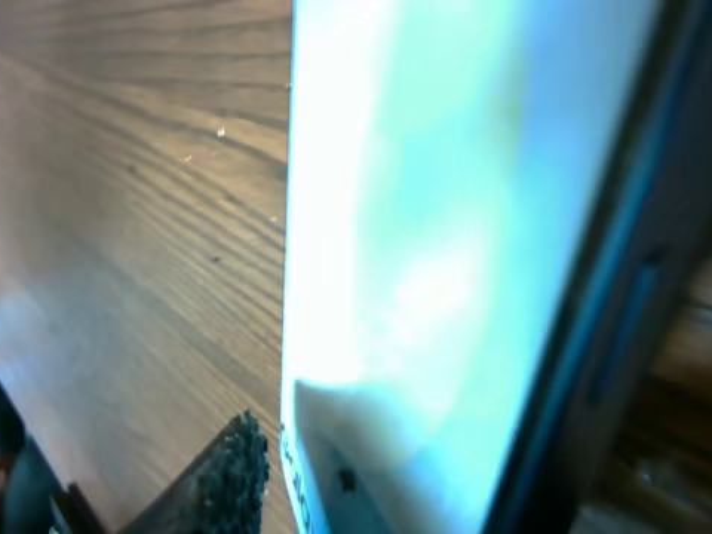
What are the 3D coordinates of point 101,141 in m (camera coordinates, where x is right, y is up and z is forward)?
(-0.091, 0.045, 0.169)

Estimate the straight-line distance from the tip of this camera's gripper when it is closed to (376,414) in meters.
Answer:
0.007

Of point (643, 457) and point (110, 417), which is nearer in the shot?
point (643, 457)

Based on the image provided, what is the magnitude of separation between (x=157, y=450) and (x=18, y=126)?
0.171m

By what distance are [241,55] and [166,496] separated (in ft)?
0.292

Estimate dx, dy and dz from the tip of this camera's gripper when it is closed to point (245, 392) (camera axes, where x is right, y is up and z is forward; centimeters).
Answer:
(-3.4, -0.5, 5.5)

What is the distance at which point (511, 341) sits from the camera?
0.230 feet

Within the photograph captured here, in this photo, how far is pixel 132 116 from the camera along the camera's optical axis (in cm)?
14.9

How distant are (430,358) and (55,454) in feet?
1.629

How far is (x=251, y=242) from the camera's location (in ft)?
0.408

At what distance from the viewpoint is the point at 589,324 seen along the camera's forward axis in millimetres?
62

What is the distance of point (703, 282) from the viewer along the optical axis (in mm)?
60

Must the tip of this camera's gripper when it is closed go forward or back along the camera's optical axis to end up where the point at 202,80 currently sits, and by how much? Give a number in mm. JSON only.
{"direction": "forward", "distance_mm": 24}

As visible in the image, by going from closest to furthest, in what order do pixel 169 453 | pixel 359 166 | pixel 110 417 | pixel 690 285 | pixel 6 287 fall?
1. pixel 690 285
2. pixel 359 166
3. pixel 169 453
4. pixel 110 417
5. pixel 6 287

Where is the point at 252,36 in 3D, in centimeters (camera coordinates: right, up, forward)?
(-2.2, 4.9, 10.2)

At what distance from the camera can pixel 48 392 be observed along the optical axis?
37.8cm

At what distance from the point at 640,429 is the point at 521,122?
0.047 m

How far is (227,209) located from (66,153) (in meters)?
0.117

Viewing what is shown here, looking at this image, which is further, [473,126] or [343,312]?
[343,312]

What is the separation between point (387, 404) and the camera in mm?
94

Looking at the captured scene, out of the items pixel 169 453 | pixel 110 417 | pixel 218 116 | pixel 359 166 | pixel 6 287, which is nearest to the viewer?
pixel 359 166

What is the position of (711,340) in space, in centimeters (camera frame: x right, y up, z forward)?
(4.5, -0.9, 6.1)

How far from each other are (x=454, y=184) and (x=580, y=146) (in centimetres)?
1.9

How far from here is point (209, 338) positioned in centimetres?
15.6

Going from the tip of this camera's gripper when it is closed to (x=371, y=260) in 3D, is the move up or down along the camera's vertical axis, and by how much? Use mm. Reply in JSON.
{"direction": "up", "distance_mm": 36}

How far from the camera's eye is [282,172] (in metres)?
0.108
